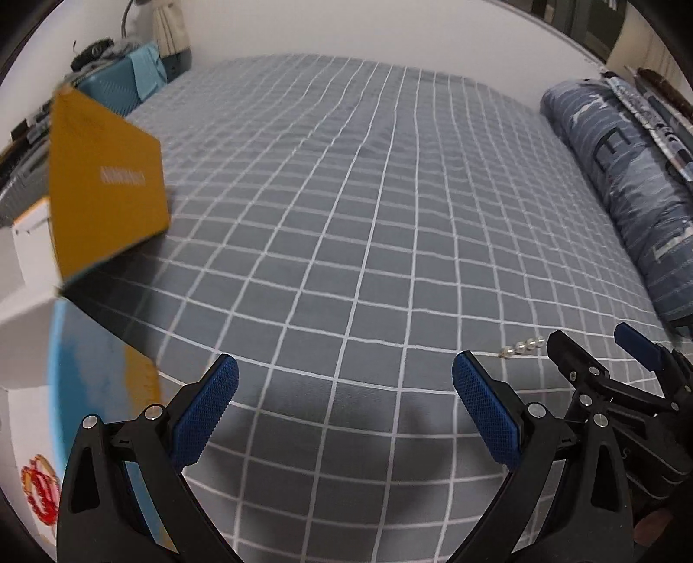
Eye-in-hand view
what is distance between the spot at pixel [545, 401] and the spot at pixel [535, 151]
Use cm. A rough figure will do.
roughly 66 cm

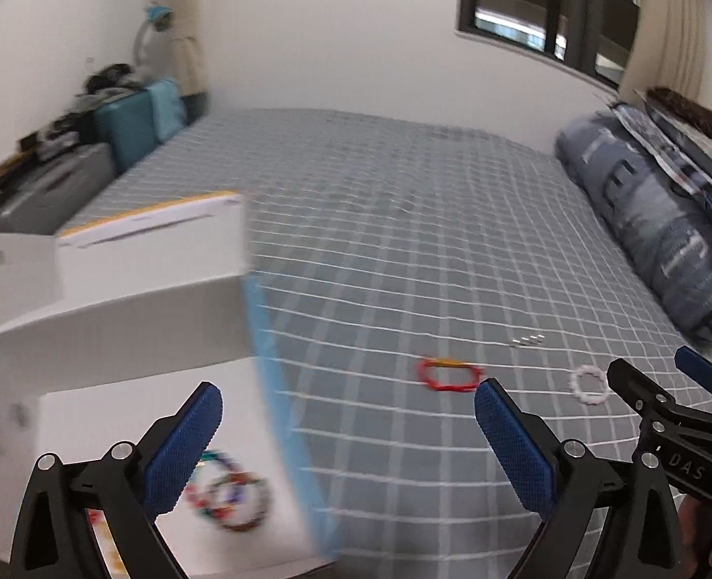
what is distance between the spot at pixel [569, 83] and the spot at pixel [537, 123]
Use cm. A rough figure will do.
roughly 23 cm

